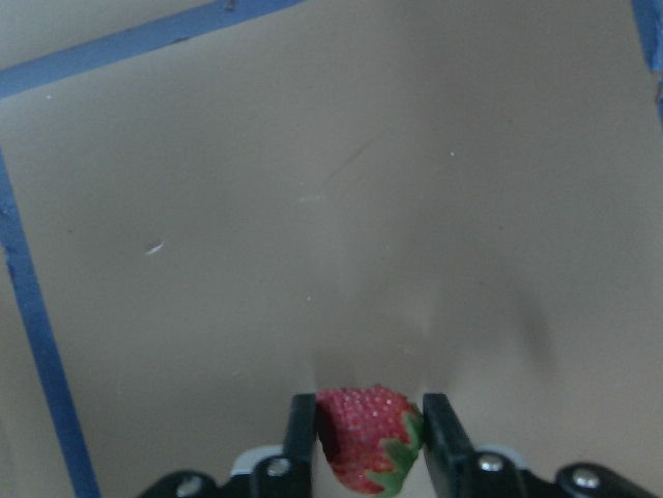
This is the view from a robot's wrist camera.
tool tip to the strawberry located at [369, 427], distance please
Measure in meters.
0.020 meters.
